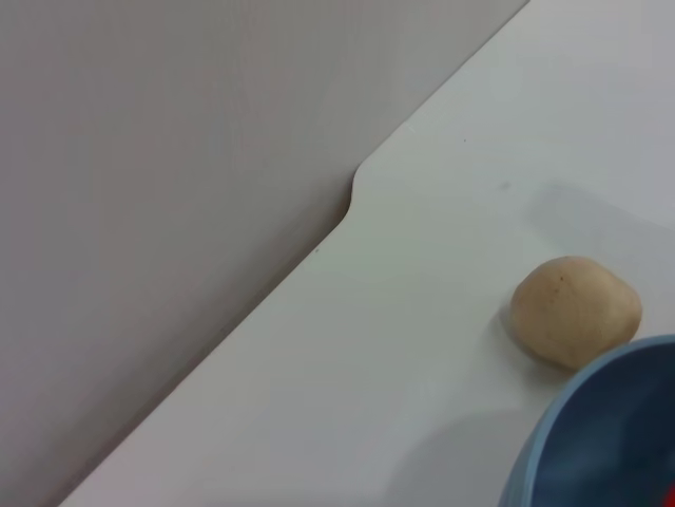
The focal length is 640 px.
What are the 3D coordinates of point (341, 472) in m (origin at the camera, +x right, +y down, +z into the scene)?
(0.005, 0.108, 0.323)

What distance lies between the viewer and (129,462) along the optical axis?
33.9 centimetres

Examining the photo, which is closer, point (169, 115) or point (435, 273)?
point (169, 115)

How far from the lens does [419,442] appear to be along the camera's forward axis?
329 millimetres

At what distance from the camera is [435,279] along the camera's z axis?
398mm

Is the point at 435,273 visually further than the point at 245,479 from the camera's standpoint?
Yes

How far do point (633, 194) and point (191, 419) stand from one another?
31.3 centimetres

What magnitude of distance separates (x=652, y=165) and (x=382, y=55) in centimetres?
19.9

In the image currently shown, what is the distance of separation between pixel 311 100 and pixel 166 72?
0.388ft

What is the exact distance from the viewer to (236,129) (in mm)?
352

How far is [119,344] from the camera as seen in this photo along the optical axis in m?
0.35

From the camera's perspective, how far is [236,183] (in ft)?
1.22

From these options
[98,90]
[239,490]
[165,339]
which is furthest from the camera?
[165,339]

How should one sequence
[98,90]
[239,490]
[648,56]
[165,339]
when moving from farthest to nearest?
[648,56]
[165,339]
[239,490]
[98,90]

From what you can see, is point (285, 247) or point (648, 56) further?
point (648, 56)

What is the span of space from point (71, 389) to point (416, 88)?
0.32 m

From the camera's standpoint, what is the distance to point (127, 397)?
1.226 ft

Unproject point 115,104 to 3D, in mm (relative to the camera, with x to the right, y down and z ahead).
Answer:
(-93, -66, 281)

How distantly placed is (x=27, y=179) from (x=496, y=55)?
0.41m

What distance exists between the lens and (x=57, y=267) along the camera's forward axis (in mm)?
296

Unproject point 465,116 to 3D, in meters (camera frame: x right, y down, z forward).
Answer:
(0.104, -0.108, 0.499)

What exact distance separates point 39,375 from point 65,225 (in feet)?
0.26

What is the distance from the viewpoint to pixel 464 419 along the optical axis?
0.34 m
